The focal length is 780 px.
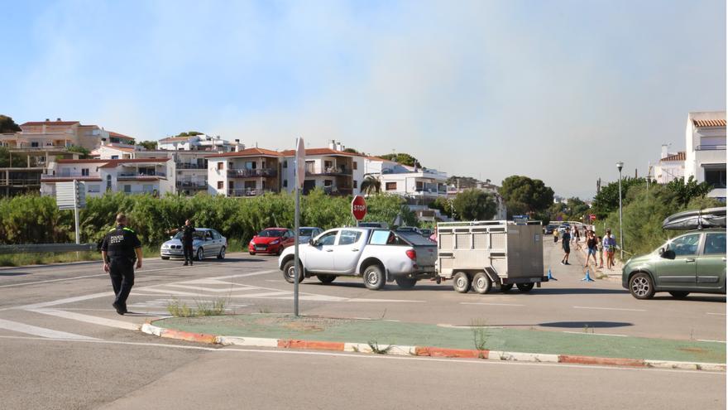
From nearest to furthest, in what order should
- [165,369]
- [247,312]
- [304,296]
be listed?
[165,369] → [247,312] → [304,296]

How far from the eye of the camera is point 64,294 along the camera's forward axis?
19219mm

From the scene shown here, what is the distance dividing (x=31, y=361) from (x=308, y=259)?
1384 cm

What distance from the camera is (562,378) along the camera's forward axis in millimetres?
8734

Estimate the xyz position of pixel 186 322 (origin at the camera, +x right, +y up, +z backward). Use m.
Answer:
(-2.94, -1.95, -12.98)

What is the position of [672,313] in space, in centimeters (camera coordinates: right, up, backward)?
(637, -224, -1619)

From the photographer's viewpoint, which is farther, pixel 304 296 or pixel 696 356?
pixel 304 296

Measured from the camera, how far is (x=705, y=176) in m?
62.6

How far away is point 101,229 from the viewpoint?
166 ft

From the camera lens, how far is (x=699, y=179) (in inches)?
2437

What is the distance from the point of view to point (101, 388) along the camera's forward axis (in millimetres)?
7973

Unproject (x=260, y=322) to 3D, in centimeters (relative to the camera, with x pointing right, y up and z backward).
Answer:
(-172, -195, -1298)

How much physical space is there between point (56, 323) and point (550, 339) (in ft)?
27.2

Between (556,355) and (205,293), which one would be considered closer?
(556,355)

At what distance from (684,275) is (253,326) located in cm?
1124

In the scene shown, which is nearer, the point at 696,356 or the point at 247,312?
the point at 696,356

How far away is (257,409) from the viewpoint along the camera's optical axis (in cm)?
701

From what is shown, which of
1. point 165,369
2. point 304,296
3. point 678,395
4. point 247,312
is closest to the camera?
point 678,395

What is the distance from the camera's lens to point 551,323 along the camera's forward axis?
550 inches

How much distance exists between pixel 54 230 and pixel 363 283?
30268mm

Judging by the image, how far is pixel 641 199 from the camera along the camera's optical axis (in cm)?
4438

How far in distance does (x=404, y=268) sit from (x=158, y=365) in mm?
12523

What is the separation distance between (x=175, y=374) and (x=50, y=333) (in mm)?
4353
